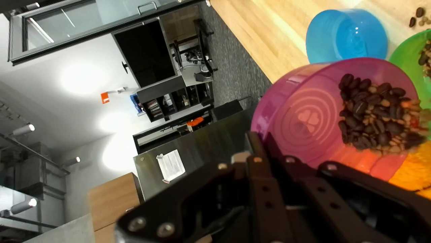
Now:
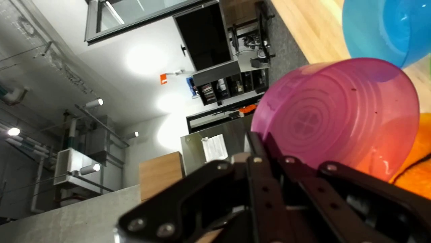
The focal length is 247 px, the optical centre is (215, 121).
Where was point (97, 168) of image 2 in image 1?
[34, 204]
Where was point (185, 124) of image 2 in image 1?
[132, 143]
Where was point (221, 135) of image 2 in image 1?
[176, 151]
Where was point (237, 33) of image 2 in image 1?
[179, 49]
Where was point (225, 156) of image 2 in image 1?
[183, 171]
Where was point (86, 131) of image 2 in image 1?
[14, 163]
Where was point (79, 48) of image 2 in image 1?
[2, 68]
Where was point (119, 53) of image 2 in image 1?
[51, 73]
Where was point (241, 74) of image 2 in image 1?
[186, 89]
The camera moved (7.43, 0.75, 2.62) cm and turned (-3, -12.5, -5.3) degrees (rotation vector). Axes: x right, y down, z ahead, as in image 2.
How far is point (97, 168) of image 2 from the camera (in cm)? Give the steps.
Same point in image 1: (34, 204)
Lens distortion: small
Without the rotation = (34, 204) rotated by (3, 12.5, 5.3) degrees = (103, 168)
Parallax in x = 103 - 97 = 6 px, too small to triangulate
Depth by eye ≈ 398.3 cm
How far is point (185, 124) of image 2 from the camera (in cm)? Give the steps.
Same point in image 1: (132, 143)
Lens distortion: small
Without the rotation = (132, 143) rotated by (3, 12.5, 5.3) degrees = (188, 124)
Parallax in x = 188 - 185 = 3 px, too small to triangulate
Depth by eye ≈ 558.1 cm
